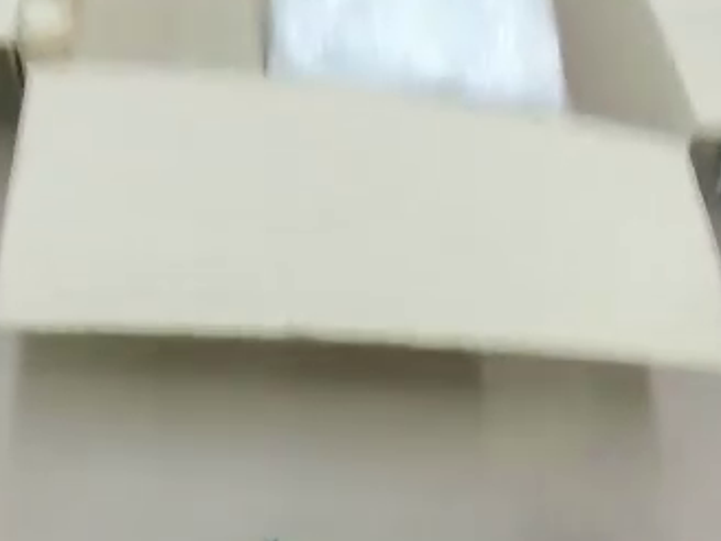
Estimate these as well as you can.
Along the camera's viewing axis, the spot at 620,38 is 48.3 centimeters out.
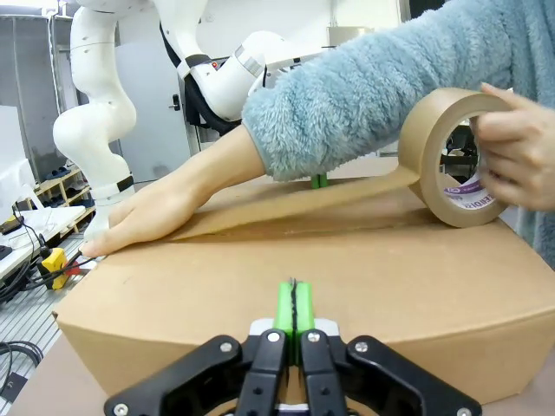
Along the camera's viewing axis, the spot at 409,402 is 7.5 centimeters out.
